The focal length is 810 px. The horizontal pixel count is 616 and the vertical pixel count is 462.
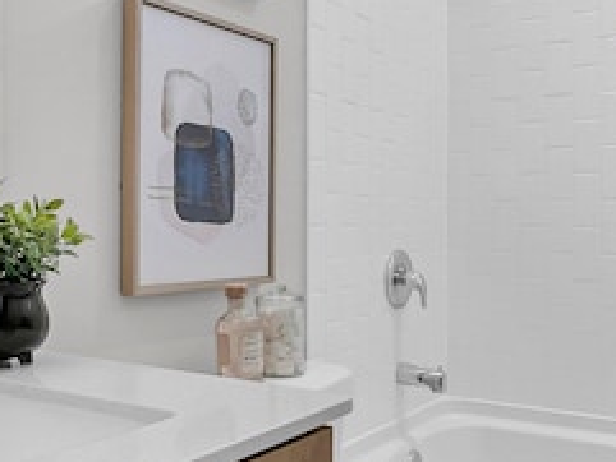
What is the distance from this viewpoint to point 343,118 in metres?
2.10

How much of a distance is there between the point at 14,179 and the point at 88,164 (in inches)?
6.5

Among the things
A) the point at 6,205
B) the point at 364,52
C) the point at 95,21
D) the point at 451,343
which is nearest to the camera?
the point at 6,205

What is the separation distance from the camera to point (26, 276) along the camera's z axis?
106 cm

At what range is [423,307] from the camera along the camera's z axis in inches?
92.6

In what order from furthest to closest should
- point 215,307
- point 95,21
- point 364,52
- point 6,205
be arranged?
point 364,52 → point 215,307 → point 95,21 → point 6,205

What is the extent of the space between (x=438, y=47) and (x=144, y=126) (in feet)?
4.61

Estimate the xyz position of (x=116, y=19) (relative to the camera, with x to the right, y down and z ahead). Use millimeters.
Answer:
(-340, -373, 1434)

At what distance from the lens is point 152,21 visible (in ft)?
4.87

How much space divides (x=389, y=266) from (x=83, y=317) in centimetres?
112

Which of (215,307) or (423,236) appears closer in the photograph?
(215,307)

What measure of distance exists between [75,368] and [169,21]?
74 cm

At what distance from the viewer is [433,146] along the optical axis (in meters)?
2.59

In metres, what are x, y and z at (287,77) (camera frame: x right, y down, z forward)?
(-0.05, -0.36, 1.90)

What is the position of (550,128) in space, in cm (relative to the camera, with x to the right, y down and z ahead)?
(74, -31, 251)

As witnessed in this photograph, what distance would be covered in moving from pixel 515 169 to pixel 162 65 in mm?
1404

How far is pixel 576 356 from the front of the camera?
2476mm

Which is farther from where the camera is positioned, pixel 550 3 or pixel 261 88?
pixel 550 3

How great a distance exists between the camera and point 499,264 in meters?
2.59

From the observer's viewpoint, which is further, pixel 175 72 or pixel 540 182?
pixel 540 182

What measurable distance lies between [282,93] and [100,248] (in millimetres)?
665

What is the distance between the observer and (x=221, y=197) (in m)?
1.66

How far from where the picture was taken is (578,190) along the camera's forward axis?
8.10ft
